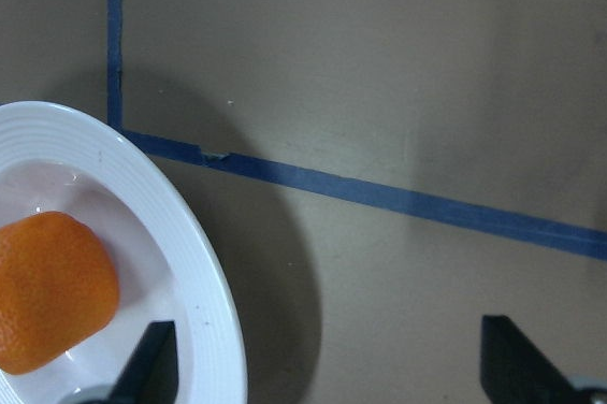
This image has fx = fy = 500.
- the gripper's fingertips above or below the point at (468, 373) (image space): above
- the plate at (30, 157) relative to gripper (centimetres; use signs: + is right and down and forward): -14.0, -4.4, 9.2
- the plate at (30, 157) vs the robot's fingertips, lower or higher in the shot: higher
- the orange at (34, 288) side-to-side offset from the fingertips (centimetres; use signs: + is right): -12.5
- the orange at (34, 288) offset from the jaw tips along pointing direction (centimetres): 6.0
